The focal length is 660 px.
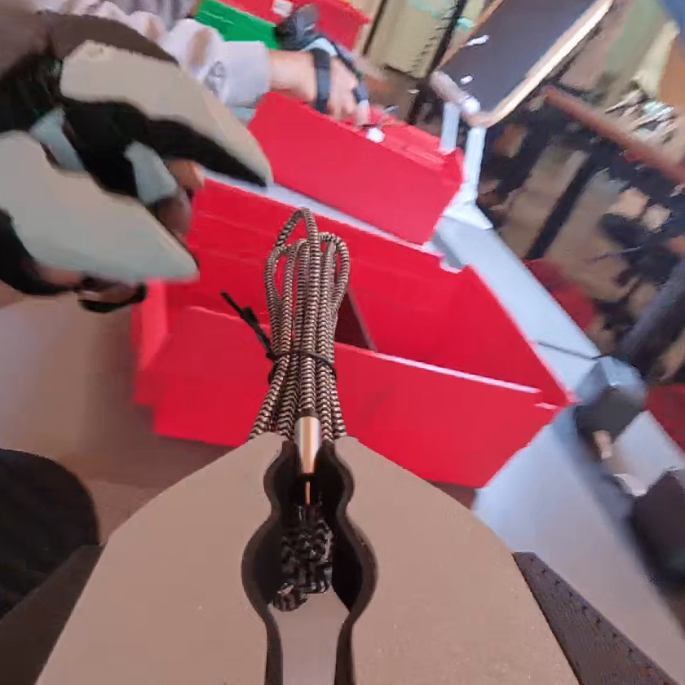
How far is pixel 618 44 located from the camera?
465.5 centimetres

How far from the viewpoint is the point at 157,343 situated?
39.0 centimetres

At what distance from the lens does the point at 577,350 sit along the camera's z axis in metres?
0.904

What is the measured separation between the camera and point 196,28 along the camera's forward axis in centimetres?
86.7

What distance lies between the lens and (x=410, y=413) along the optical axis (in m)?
0.446

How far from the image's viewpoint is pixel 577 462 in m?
0.632

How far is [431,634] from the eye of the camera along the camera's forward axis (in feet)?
0.249

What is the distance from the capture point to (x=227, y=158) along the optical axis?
0.714 feet
